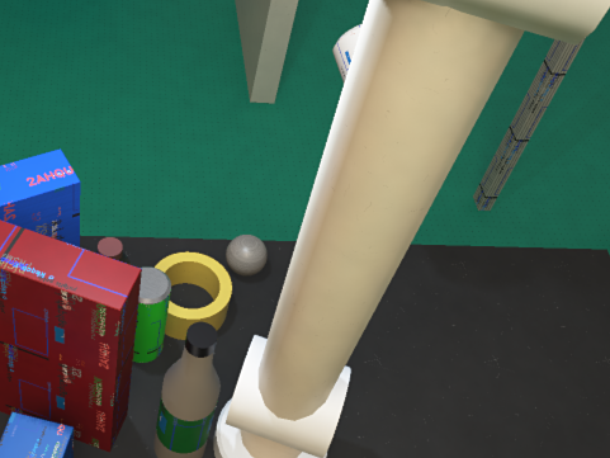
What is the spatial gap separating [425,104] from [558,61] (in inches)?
68.40

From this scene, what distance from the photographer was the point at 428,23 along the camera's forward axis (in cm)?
38.2

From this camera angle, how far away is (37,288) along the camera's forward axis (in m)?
0.74

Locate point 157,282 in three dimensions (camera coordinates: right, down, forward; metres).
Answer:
(-0.169, 0.061, 0.944)

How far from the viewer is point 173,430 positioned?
88.4 cm

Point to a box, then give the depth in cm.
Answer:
(33, 322), 78.6 cm

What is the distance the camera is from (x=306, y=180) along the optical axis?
2.38 metres

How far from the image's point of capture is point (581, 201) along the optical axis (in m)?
2.56

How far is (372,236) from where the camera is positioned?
21.13 inches

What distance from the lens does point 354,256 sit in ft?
1.84

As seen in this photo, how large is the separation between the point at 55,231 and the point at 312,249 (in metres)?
0.47

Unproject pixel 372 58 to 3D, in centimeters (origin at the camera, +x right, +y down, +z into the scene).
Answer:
(3.4, -8.7, 42.5)

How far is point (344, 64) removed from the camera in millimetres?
961
